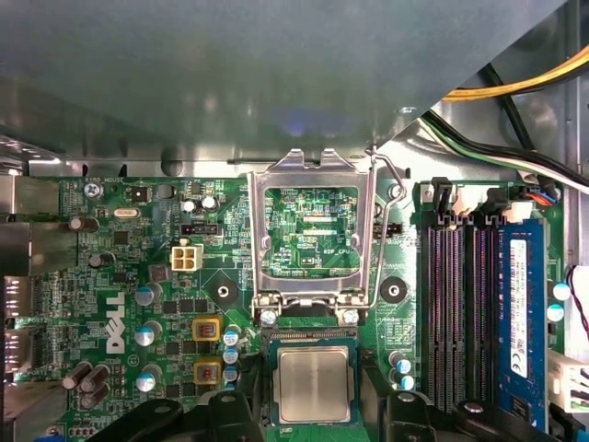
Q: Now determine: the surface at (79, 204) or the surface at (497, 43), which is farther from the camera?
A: surface at (79, 204)
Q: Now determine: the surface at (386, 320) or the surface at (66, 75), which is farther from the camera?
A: surface at (386, 320)
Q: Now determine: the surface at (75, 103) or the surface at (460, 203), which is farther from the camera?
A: surface at (460, 203)
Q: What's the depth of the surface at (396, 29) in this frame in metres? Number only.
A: 0.057
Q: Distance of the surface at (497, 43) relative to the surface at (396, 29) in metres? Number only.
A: 0.019
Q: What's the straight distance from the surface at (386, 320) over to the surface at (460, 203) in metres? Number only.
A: 0.060
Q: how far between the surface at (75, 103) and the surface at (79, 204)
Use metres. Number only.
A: 0.079
